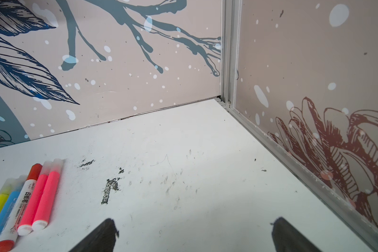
1. Quick one: is the red cap located at (36, 170) leftward of the tool tip? (yes/no)
Yes.
2. Tell me whether the white-bodied pen located at (20, 210) is left or right of the end effector.
left
3. How far from the camera would you say the red cap located at (36, 170) is, in cm? Leave out the unit.
28.4
4. After a 23 centimetres push forward along its pointing axis, is the end effector still shy of the white-bodied pen located at (20, 210)? (yes/no)
No.
